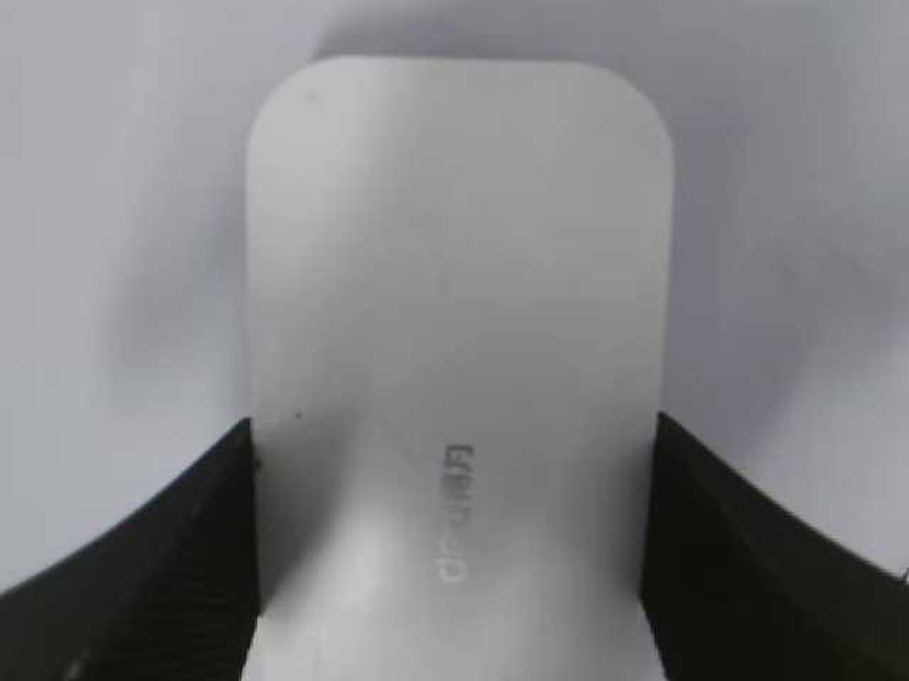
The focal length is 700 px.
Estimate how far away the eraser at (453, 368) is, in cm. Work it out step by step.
Actual span ≈ 6.0 cm
Opposite edges: (252, 368), (661, 368)
Span in pixels = 661 − 252 = 409 px
Distance = focal length × actual span ÷ span in pixels = 700 × 6.0 ÷ 409 = 10.3 cm
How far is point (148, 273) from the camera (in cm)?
13.0
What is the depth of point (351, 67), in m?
0.095
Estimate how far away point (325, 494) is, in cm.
10.4
